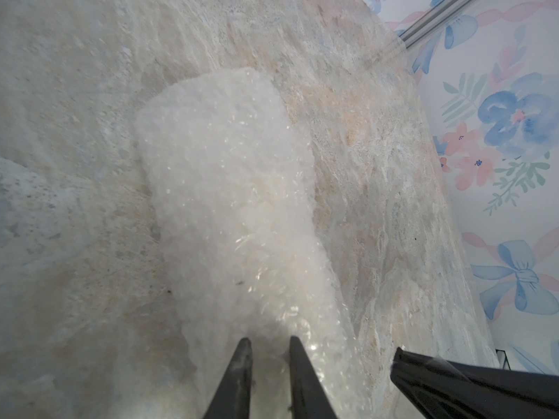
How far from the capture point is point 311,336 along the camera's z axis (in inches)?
4.04

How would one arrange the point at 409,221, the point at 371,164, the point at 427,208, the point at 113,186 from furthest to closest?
1. the point at 427,208
2. the point at 409,221
3. the point at 371,164
4. the point at 113,186

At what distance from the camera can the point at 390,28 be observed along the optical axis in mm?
594

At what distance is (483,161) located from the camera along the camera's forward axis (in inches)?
21.90

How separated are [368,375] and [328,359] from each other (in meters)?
0.147

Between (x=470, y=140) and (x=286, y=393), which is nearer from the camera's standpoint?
(x=286, y=393)

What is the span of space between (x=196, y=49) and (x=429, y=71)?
2.193ft

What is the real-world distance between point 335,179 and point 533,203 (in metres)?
0.525

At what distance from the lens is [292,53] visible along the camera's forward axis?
0.842 ft

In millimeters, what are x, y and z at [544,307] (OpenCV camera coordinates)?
(539, 186, 498)

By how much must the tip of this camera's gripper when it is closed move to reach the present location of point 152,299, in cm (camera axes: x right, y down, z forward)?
(-6.2, -0.8, 2.4)

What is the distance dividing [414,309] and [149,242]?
312 millimetres

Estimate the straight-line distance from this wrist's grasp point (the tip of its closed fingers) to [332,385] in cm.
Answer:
3.5

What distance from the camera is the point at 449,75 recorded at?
1.951 feet

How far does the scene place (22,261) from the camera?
92mm

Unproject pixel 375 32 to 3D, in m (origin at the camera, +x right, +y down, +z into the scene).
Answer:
(0.181, -0.316, 0.461)

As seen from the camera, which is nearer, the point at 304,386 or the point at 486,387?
the point at 304,386

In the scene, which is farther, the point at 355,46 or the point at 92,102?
the point at 355,46

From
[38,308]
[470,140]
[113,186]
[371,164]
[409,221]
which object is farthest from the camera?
[470,140]

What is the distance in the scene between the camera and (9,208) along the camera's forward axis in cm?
9.3

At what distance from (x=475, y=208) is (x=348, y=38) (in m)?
0.472

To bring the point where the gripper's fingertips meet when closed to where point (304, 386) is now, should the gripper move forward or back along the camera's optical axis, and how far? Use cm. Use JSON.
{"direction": "back", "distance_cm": 2.7}

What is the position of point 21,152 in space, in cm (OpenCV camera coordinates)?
(-11.5, -2.4, 10.0)

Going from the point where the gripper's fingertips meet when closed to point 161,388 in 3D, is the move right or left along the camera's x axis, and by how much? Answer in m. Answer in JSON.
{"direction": "left", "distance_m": 0.054}

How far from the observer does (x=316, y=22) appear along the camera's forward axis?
0.310 metres

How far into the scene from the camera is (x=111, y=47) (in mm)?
135

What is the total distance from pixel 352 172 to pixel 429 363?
185mm
